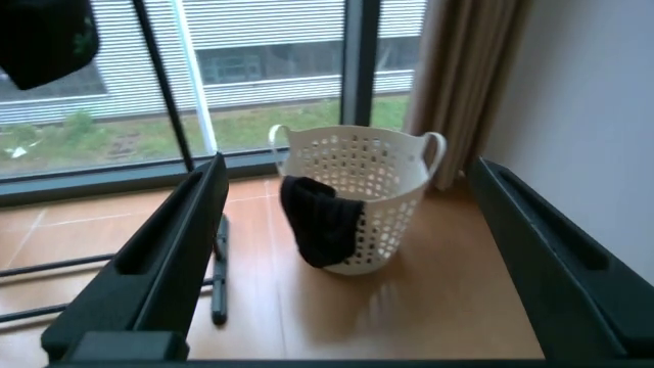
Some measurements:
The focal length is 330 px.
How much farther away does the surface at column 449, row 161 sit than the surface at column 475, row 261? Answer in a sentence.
Taking the surface at column 475, row 261 as the reference, the surface at column 449, row 161 is farther away by 7.8 inches.
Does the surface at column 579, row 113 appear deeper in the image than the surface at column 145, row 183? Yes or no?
No.
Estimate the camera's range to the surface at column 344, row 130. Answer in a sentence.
The estimated depth of the surface at column 344, row 130 from the camera is 42.0 inches.
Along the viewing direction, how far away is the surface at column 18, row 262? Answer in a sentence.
From where the picture was taken, the surface at column 18, row 262 is about 38.0 inches away.
